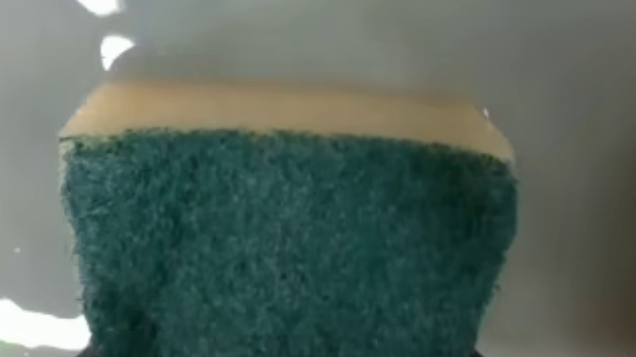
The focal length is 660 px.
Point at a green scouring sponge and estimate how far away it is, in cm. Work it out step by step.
Pixel: (291, 214)
Endpoints: (83, 295), (491, 295)
Size in the image = 491 - 83 = 408 px
Actual size: about 5.3 cm
Depth = focal length * actual size / size in the image = 660 * 5.3 / 408 = 8.6 cm
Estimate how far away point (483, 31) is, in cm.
9.7
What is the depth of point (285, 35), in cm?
9.9
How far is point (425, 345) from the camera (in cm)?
8.4
